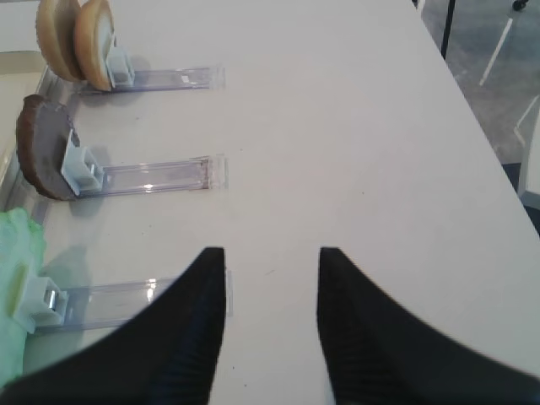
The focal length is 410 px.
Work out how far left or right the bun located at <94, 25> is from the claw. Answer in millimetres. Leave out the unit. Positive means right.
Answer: -173
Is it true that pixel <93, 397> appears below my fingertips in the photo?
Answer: yes
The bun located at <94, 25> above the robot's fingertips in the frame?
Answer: yes
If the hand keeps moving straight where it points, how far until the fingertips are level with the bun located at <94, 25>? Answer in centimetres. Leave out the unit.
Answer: 34
